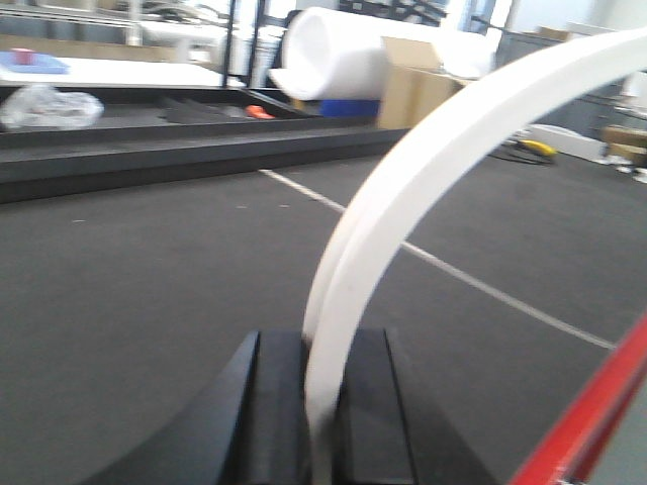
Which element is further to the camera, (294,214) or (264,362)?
(294,214)

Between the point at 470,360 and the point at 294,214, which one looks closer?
the point at 470,360

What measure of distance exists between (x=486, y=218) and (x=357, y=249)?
1.22m

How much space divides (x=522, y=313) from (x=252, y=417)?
2.879ft

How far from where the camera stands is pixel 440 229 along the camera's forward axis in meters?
1.14

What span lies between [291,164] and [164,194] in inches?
17.85

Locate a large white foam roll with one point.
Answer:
[333,56]

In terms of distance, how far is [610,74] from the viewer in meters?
0.09

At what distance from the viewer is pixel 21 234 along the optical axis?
2.636ft

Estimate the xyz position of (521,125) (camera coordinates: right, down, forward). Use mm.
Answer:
(36, -16, 85)

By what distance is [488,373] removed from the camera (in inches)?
27.33

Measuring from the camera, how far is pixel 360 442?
0.08 m

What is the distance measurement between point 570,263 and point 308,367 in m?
1.16

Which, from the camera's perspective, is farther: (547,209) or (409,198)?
(547,209)

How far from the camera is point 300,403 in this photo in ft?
0.29

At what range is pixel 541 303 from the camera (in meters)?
0.92

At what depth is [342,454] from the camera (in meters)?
0.08

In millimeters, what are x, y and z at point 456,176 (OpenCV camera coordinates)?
(25, -8, 86)
